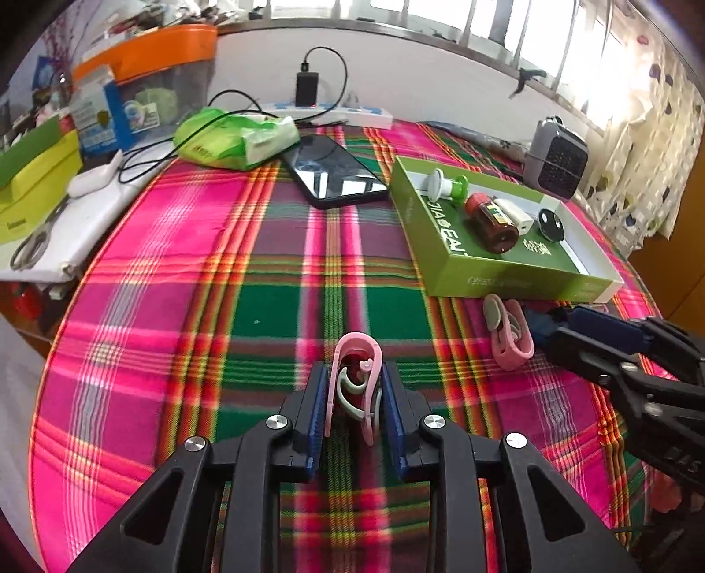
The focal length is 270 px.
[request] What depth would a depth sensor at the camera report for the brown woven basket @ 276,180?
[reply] not in the image
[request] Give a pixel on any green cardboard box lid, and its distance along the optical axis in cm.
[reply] 502,276, 15.5 cm
